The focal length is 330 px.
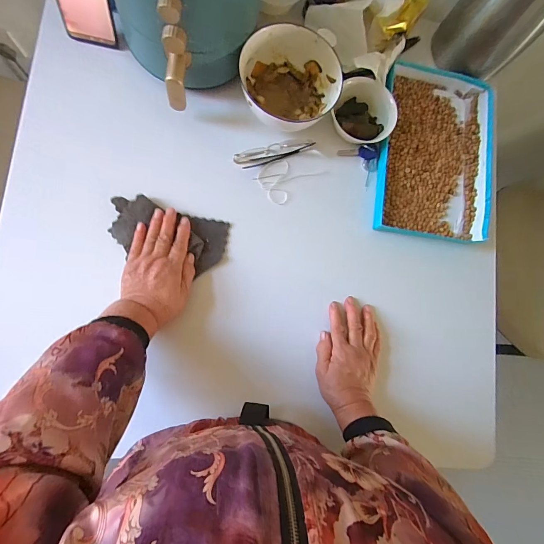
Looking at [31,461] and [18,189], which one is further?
[18,189]

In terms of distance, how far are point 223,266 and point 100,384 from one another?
238 mm

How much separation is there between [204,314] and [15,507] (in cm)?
31.4

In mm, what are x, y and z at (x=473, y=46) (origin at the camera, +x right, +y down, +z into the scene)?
(327, -367, 538)

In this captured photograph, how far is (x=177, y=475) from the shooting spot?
0.21m

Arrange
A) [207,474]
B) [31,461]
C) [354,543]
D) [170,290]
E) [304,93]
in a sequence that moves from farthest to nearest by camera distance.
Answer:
[304,93] → [170,290] → [31,461] → [207,474] → [354,543]

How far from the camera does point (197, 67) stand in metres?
0.47

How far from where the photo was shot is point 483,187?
0.56 meters

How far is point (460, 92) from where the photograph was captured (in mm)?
582

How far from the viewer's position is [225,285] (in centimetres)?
51.2

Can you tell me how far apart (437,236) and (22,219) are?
642mm

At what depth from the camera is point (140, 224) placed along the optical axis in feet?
1.59

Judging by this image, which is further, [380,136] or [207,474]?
[380,136]

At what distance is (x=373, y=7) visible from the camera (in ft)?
1.63

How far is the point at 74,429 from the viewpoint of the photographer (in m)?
0.29

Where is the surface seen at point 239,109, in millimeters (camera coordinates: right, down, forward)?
(-52, -263, 533)

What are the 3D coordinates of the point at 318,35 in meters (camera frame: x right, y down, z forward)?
(0.067, -0.344, 0.481)

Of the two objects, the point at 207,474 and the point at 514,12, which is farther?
the point at 514,12

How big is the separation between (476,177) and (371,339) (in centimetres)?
33.8

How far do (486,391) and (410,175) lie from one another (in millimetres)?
380

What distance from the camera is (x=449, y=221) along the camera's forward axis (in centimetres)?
56.5

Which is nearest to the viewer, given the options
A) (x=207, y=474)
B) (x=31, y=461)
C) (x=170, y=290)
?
(x=207, y=474)

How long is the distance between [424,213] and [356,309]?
202 millimetres
